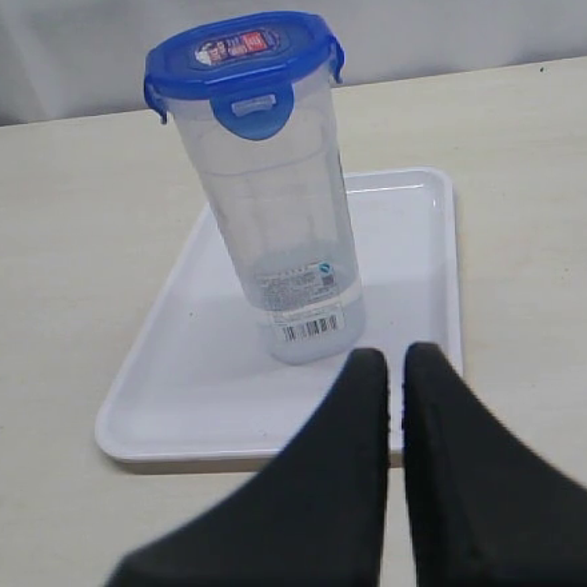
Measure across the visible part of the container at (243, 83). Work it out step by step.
Real size ≈ 18.3 cm
Edges: (239, 17), (267, 350)
Size in the image = sqrt((267 - 239)^2 + (350 - 17)^2) = 334 px
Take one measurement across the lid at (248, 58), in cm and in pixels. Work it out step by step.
Real size ≈ 8.2 cm
Edges: (145, 83), (335, 37)
Size in the image = sqrt((335 - 145)^2 + (83 - 37)^2) = 195 px
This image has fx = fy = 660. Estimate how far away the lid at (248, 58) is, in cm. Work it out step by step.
Distance = focal length * real size / size in the image = 660 * 8.2 / 195 = 27.8 cm
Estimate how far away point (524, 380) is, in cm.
35.4
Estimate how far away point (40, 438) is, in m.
0.369
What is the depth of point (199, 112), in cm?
27.0
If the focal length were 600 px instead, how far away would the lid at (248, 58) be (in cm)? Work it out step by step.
Distance = focal length * real size / size in the image = 600 * 8.2 / 195 = 25.2 cm
